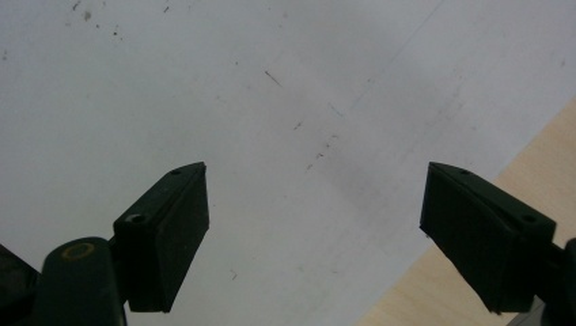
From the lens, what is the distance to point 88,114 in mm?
220

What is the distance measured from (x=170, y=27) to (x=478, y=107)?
0.778ft

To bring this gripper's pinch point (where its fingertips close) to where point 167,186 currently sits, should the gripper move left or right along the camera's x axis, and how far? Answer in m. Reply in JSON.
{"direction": "left", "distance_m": 0.042}

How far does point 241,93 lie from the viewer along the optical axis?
0.22 m

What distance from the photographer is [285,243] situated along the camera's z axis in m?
0.23

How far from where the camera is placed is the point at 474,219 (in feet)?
0.25

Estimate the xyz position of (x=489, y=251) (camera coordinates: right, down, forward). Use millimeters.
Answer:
(49, 22, 70)

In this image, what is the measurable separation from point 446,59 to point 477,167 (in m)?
0.09

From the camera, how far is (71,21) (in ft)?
0.69

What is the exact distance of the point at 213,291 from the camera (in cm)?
23.9

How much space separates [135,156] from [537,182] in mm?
329

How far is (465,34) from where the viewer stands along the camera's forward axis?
216 mm

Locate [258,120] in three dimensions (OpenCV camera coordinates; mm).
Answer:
(-21, -32, 222)

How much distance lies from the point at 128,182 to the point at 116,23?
0.12 metres

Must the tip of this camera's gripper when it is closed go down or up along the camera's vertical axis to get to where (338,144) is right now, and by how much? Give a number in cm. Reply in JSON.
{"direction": "up", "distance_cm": 2.0}

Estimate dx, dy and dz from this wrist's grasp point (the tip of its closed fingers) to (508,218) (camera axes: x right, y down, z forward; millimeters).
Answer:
(42, 6, -45)

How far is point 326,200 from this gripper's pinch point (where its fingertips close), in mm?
122

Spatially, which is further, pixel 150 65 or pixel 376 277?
pixel 376 277

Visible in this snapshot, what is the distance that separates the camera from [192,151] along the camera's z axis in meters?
0.22

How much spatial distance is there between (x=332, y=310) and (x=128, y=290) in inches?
8.33

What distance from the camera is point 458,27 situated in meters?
0.21

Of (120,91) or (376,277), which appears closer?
(120,91)

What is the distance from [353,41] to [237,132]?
0.358 ft

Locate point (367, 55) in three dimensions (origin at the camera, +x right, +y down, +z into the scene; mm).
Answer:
(59, -79, 217)
